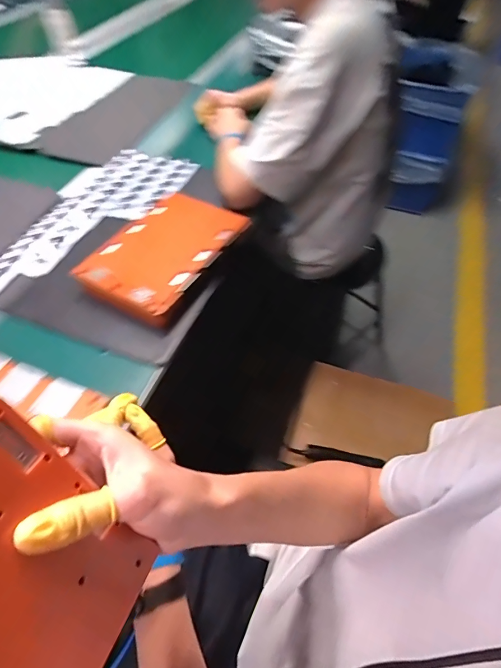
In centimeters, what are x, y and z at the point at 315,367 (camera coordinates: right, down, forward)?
(18.1, 9.5, 109.7)

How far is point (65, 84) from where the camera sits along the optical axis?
102.7 centimetres

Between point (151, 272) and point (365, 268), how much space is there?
77.6 cm

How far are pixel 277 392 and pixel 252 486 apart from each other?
30.22 inches

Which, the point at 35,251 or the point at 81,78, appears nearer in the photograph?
the point at 35,251

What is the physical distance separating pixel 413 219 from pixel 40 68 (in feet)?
4.536

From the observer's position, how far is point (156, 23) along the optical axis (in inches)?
52.70

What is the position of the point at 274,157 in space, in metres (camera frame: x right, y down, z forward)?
(0.039, -0.292, 0.647)

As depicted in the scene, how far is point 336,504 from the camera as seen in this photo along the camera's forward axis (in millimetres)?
377

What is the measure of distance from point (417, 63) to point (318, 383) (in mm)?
1143

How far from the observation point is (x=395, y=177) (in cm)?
150.1

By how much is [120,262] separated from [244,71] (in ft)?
2.811

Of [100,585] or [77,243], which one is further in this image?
[77,243]

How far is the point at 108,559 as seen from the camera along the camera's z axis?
0.229 meters

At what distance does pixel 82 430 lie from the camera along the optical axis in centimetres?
24.9

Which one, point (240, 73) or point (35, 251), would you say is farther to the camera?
point (240, 73)

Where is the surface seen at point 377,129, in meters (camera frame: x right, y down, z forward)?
(0.224, -0.359, 0.688)

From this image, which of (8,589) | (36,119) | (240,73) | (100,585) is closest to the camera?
(8,589)

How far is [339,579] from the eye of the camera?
1.269ft

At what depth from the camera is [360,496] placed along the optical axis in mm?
393

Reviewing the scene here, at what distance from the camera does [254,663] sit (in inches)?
16.87

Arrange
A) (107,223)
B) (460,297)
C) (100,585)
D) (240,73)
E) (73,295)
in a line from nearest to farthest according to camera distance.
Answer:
(100,585), (73,295), (107,223), (240,73), (460,297)

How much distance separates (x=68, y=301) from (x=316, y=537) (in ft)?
1.658
